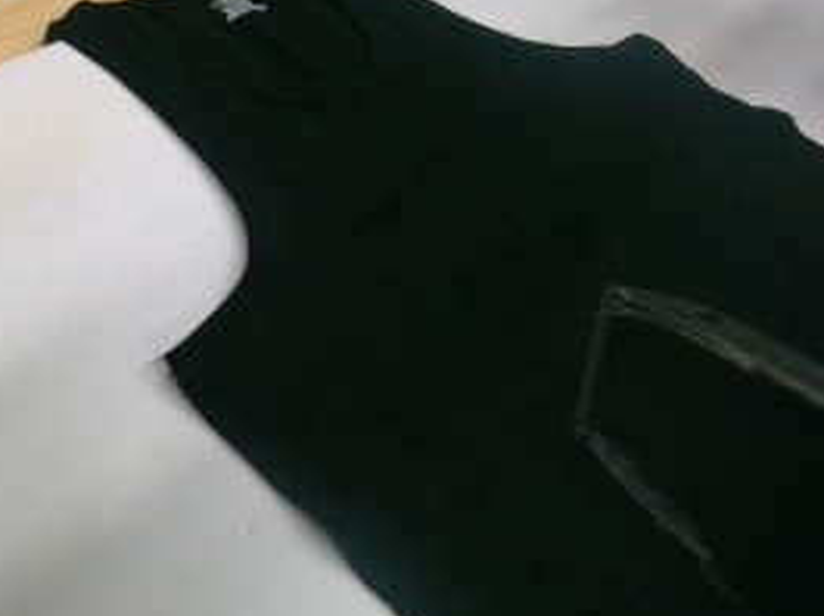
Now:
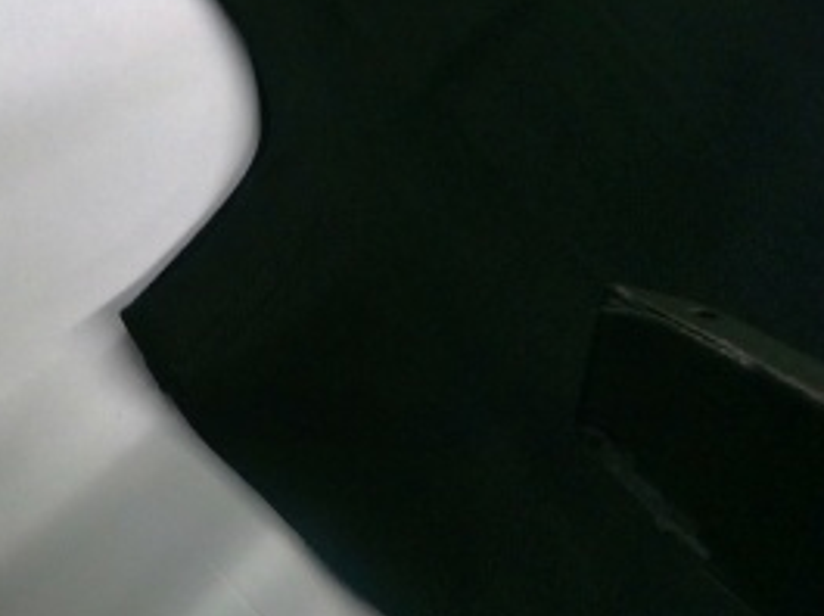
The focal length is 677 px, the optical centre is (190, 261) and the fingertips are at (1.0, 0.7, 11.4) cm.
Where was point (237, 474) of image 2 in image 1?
[249, 461]
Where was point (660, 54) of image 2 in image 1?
[521, 201]
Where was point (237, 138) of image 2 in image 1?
[234, 265]
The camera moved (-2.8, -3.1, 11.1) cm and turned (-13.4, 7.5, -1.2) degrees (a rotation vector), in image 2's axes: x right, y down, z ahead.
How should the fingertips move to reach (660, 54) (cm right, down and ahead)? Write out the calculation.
Same point in image 1: (521, 201)
Lens distortion: small
With the camera's turn undone = (521, 201) rotated by (13.4, -7.5, 1.2) degrees = (432, 49)
Disparity in x = 432 − 660 = -228 px
Pixels from centre = 432 − 190 = 242 px
Depth = (focal length × move right − pixels from centre × move ahead) ÷ disparity = (677 × (-2.8) − 242 × 11.1) ÷ (-228) = (-1895.6 − 2686.2) ÷ (-228) = -4581.8 ÷ (-228) = 20.1 cm
Right of the camera ≈ 14.1 cm
Down from the camera ≈ -6.2 cm
Offset = (right, down, depth) − fingertips = (14.1, -6.2, 20.1) − (1.0, 0.7, 11.4) = (13.1, -6.9, 8.7) cm
Between the fingers? no
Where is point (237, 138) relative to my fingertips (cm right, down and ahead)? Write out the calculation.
Same point in image 1: (234, 265)
Lens distortion: small
With the camera's turn undone = (234, 265) rotated by (13.4, -7.5, 1.2) degrees = (146, 104)
Disparity in x = 146 − 237 = -91 px
Pixels from centre = 146 − 190 = -44 px
Depth = (focal length × move right − pixels from centre × move ahead) ÷ disparity = (677 × (-2.8) − (-44) × 11.1) ÷ (-91) = (-1895.6 − (-488.4)) ÷ (-91) = -1407.2 ÷ (-91) = 15.5 cm
Right of the camera = (x − centre x) × depth ÷ focal length = (237 − 190) × 15.5 ÷ 677 = 1.1 cm
Down from the camera = (y − centre y) × depth ÷ focal length = (138 − 261) × 15.5 ÷ 677 = -2.8 cm
Offset = (right, down, depth) − fingertips = (1.1, -2.8, 15.5) − (1.0, 0.7, 11.4) = (0.1, -3.5, 4.1) cm
Between the fingers? no
